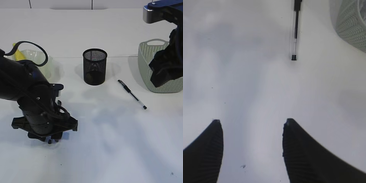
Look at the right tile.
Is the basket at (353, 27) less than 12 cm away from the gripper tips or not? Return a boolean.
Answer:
false
